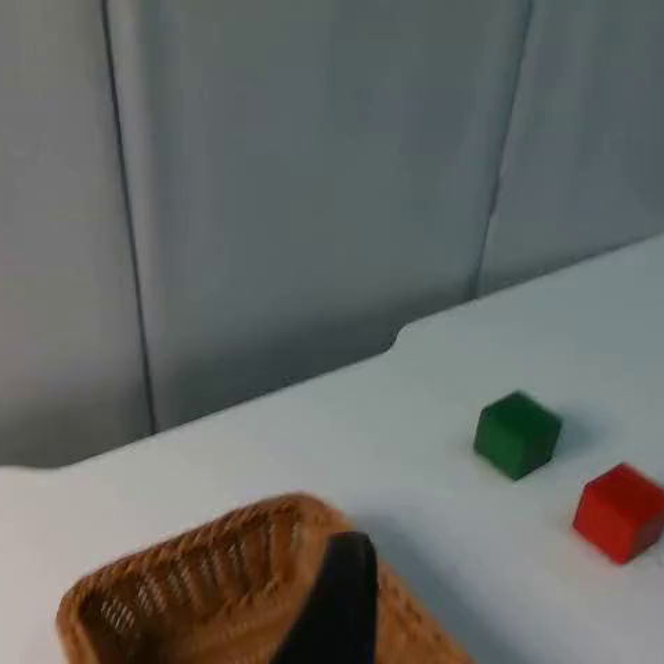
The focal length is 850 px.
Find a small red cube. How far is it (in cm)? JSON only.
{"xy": [623, 511], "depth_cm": 64.6}
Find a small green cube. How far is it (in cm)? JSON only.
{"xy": [516, 435], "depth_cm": 71.5}
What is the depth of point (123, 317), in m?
0.747
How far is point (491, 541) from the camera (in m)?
0.681
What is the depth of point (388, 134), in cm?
80.5
